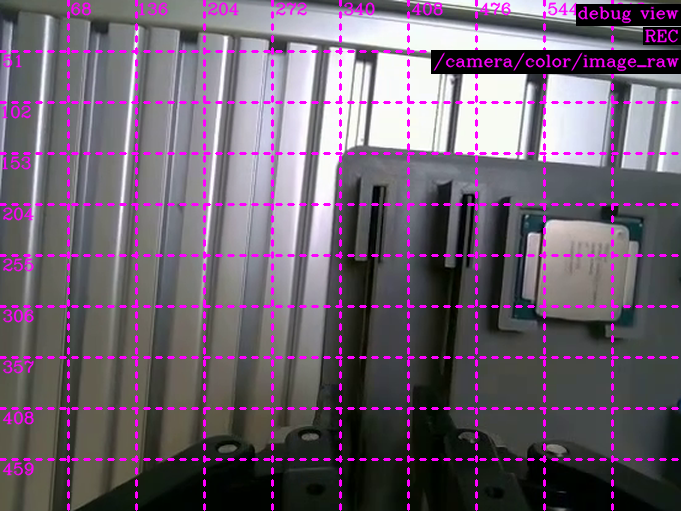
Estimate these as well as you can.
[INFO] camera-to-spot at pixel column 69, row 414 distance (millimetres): 223
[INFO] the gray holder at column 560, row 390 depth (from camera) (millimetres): 220
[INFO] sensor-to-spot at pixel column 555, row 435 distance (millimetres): 220
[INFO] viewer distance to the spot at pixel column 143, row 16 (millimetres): 218
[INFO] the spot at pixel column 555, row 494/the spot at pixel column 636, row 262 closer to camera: spot at pixel column 555, row 494
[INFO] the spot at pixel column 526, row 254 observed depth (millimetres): 206
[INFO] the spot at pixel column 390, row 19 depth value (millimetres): 230
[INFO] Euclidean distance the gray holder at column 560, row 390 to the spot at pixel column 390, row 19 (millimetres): 191
